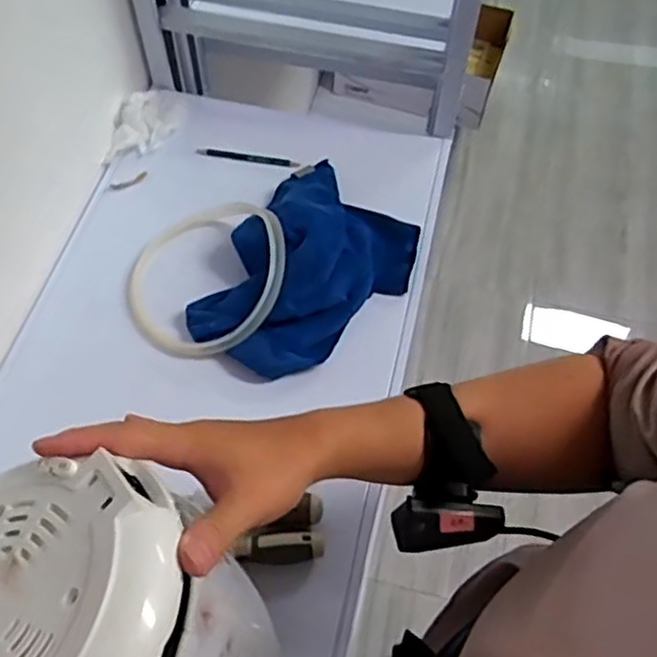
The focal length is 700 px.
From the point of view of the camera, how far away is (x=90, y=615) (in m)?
0.342

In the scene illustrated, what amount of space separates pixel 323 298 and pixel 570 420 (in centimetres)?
32.5

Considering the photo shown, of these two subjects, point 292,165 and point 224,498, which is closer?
point 224,498

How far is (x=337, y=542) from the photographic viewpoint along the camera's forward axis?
2.105ft

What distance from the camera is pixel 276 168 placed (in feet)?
2.919

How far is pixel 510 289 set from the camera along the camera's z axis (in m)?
2.046

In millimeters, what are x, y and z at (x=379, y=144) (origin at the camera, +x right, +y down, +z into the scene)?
(69, -249, 953)

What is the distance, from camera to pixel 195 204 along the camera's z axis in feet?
2.882

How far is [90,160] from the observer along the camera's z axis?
0.862 metres

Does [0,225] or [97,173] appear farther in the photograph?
[97,173]

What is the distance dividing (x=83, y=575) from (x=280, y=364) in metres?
0.382

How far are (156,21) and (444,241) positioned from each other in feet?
3.867

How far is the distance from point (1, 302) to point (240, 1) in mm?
485

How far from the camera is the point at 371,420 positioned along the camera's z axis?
463 mm

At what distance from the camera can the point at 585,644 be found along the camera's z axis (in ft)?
1.038

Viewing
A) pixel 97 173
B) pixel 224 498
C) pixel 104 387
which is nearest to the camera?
pixel 224 498

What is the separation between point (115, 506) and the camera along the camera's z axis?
375 millimetres

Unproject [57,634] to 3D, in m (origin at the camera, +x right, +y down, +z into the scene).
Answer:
(-0.131, 0.148, 0.340)

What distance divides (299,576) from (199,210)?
1.541ft

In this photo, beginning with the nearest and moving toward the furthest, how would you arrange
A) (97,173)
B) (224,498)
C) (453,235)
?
(224,498)
(97,173)
(453,235)

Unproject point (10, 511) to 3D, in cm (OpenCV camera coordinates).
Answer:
(-18.6, 10.7, 41.1)

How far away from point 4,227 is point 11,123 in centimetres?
11.1

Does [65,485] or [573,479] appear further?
[573,479]
